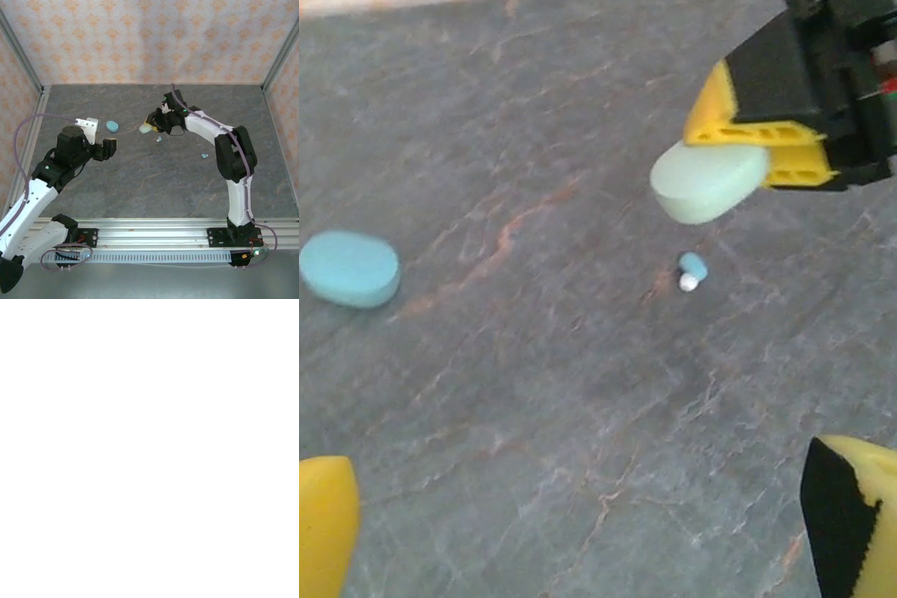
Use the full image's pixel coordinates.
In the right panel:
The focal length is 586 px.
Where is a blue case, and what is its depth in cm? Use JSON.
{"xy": [348, 267], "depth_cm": 35.0}
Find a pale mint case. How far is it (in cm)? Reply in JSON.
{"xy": [708, 183], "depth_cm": 27.3}
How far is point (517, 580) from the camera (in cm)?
29.3
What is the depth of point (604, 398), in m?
0.354
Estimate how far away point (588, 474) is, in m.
0.327
